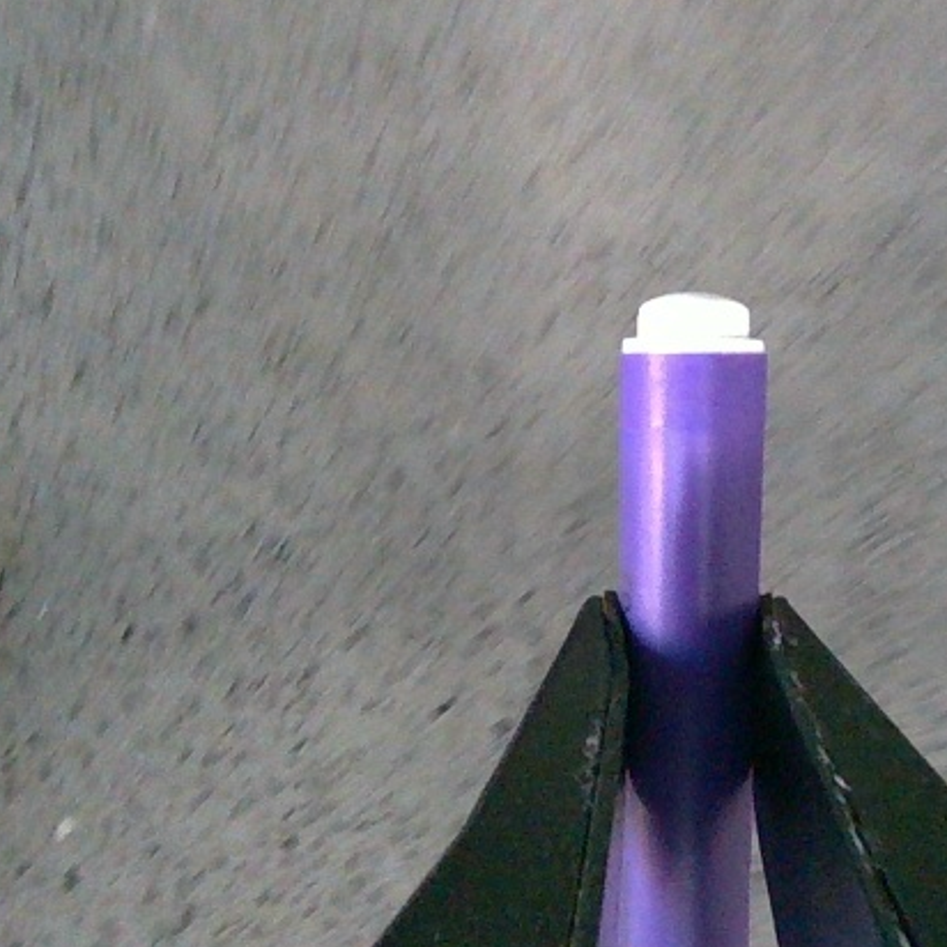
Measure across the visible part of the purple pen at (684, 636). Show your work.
Physical size ≈ 1.2 cm
Opposite edges: (631, 635), (753, 639)
Size in pixels = √((753 − 631)² + (639 − 635)²) = 122 px
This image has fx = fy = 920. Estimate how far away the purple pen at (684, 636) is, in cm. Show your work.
Depth = focal length × physical size ÷ size in pixels = 920 × 1.2 ÷ 122 = 9.0 cm
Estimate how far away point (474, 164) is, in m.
0.186
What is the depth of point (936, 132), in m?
0.197
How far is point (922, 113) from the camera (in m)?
0.198
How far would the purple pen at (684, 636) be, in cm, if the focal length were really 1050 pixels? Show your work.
Depth = focal length × physical size ÷ size in pixels = 1050 × 1.2 ÷ 122 = 10.3 cm
